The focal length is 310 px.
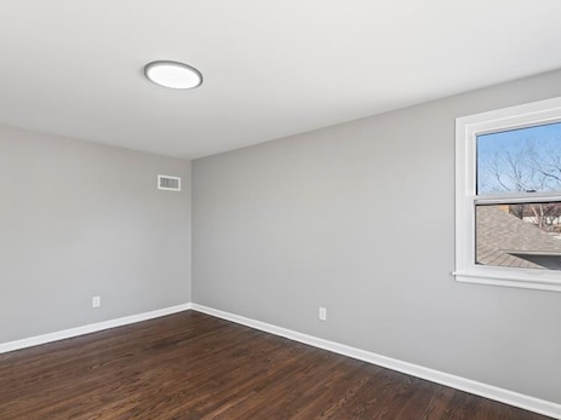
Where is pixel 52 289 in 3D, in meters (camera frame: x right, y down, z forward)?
(-2.69, 0.95, 3.58)

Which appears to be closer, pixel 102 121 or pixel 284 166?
pixel 102 121

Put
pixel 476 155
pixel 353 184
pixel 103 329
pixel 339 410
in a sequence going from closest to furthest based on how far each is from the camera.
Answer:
pixel 339 410
pixel 476 155
pixel 353 184
pixel 103 329

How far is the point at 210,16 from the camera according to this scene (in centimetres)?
171

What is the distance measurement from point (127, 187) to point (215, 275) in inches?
69.2

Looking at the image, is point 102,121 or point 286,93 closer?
point 286,93

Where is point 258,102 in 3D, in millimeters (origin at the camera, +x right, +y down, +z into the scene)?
(-196, -955, 2834)

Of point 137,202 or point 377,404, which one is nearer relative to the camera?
point 377,404

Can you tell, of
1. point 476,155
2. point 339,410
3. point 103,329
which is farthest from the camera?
point 103,329

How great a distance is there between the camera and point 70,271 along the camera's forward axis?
12.2ft

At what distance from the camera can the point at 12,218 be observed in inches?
133

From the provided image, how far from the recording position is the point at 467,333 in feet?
8.17

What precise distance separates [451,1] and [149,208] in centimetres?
414

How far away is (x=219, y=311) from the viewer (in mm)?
4482

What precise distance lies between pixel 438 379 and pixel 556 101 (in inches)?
91.3

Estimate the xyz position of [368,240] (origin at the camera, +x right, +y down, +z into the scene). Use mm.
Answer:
(883, 312, 3087)

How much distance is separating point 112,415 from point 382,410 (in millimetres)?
1946

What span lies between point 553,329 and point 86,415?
11.0 feet

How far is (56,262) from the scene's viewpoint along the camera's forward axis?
3634 millimetres

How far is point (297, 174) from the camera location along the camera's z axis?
147 inches

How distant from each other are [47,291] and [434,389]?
13.7 ft

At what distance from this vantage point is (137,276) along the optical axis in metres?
4.32

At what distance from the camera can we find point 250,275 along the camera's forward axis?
414 centimetres
